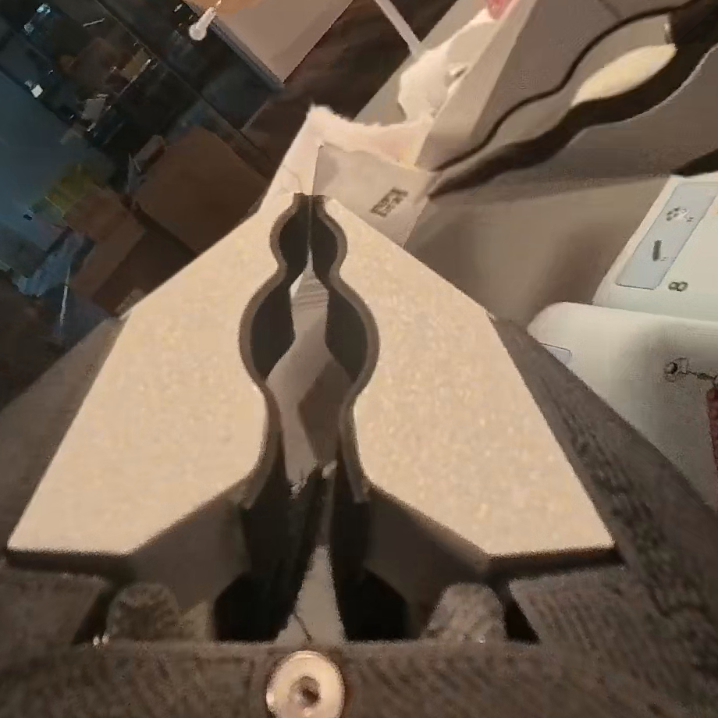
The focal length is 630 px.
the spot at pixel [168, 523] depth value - 69 millimeters
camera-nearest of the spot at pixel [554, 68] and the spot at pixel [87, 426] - the spot at pixel [87, 426]
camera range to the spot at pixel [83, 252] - 3219 millimeters
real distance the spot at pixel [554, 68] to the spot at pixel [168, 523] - 138 millimeters
